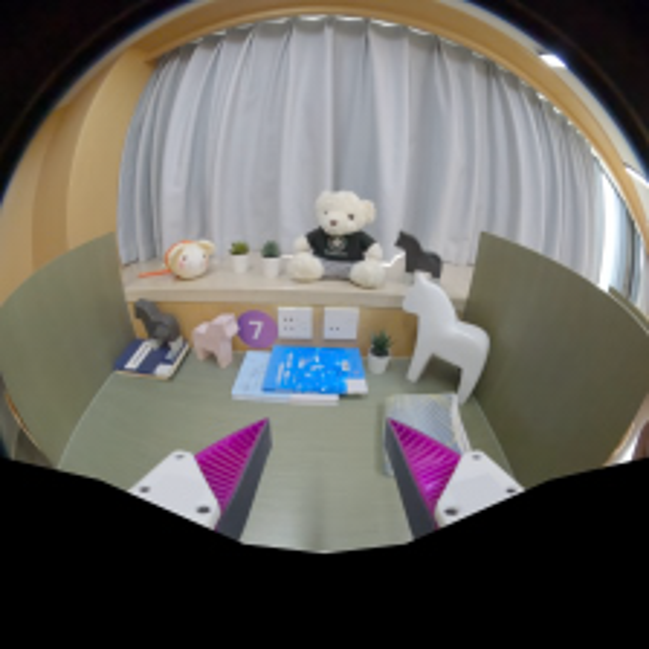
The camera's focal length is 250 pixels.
Longest visible extent of the blue book at column 320, row 369? Give it in cm. Digits only. 23.6
